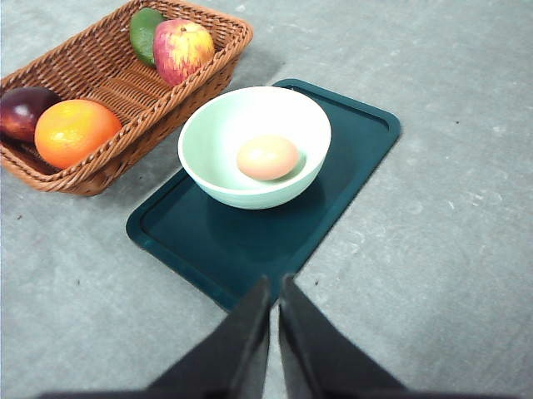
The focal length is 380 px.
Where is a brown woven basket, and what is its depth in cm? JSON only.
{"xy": [95, 66], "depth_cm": 47.4}
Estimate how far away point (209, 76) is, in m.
0.395
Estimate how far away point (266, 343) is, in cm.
10.4
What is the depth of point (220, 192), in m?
0.288
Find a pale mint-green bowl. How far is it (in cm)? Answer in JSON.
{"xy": [248, 112], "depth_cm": 36.5}
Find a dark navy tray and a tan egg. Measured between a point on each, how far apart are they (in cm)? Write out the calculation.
Dark navy tray: at (221, 247), depth ≈ 33.3 cm
Tan egg: at (267, 157), depth ≈ 33.3 cm
Difference in the image plane ≈ 9.0 cm
Depth difference = 33.3 − 33.3 = 0.0 cm
Distance = √(difference in the image plane² + depth difference²) = √(9.0² + 0.0²) = 9.0 cm
